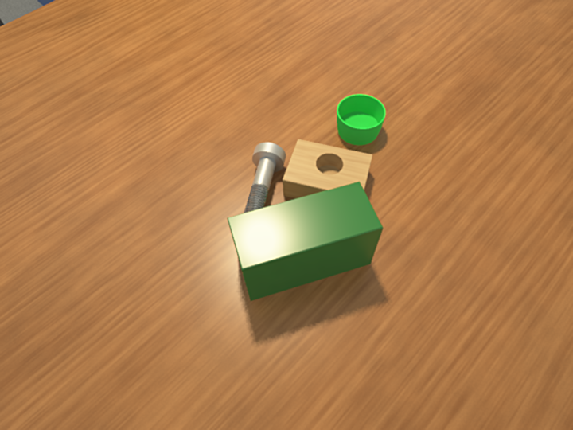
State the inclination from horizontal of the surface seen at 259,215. 0°
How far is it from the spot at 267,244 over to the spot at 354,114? 20.7 centimeters
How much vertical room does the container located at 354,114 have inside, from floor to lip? 2.1 centimeters
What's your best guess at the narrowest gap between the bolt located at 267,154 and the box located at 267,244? 0.8 centimeters
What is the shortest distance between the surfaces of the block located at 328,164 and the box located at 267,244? 1.1 centimeters
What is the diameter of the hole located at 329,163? 2.5 centimeters
